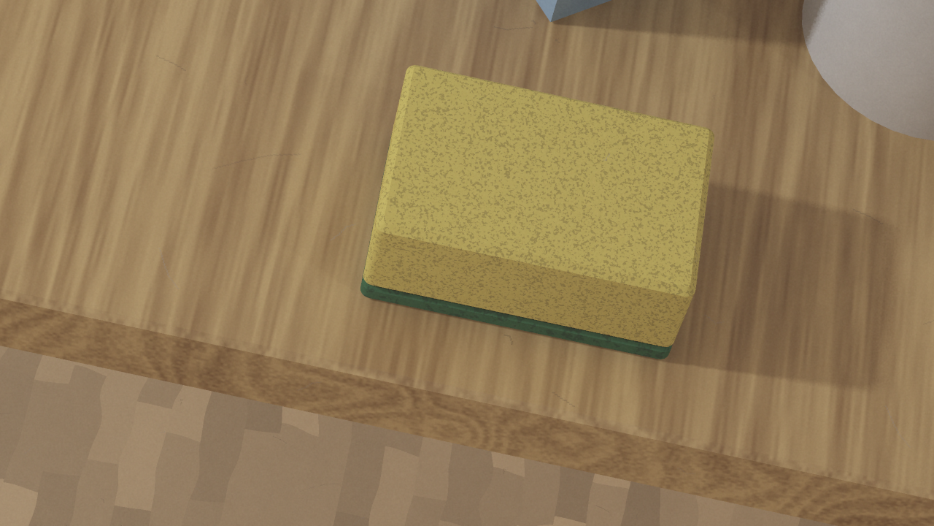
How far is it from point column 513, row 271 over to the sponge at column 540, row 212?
Estimated: 0.7 in.
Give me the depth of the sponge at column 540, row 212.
Close to 31.7 in.
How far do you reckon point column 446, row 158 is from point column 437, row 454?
They're about 27.5 in apart.
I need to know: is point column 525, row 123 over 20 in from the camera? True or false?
True.
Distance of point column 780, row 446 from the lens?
32.3 in.
